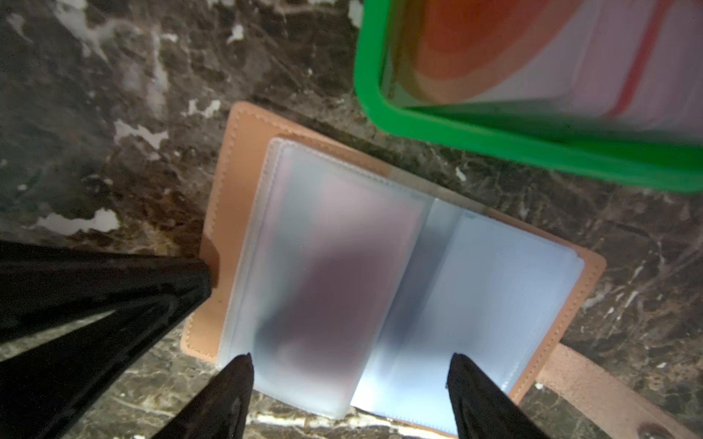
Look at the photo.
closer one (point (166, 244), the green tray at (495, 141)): green tray at (495, 141)
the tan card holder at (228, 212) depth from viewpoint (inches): 3.9
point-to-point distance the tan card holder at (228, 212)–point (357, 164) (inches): 2.1
